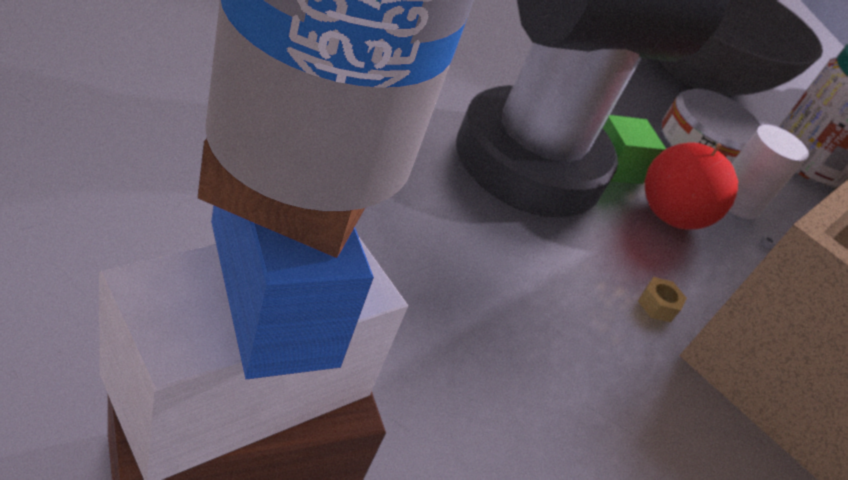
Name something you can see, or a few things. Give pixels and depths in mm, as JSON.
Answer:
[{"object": "block", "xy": [632, 147], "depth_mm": 576}, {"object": "bowl", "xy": [757, 36], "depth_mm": 813}]

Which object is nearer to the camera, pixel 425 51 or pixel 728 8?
pixel 425 51

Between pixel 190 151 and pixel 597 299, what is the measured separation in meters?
0.28

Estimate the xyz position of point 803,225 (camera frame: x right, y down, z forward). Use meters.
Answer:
(0.204, -0.008, 0.403)

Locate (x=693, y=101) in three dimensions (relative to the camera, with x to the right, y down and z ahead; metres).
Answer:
(0.238, -0.122, 0.662)

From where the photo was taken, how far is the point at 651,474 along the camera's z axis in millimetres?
410

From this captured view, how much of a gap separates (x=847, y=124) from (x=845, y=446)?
0.34 m

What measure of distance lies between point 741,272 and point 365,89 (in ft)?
1.54

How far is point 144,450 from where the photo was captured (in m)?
0.26

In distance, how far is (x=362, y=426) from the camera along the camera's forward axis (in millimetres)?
309

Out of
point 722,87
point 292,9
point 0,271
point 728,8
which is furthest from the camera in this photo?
point 728,8

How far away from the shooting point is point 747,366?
0.45m

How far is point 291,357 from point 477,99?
1.194 ft

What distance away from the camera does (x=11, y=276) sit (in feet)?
1.25

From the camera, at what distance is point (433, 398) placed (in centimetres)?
40.3

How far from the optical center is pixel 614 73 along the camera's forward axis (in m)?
0.49

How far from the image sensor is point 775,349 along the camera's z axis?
1.421ft

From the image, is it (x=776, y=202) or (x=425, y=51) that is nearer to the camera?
(x=425, y=51)
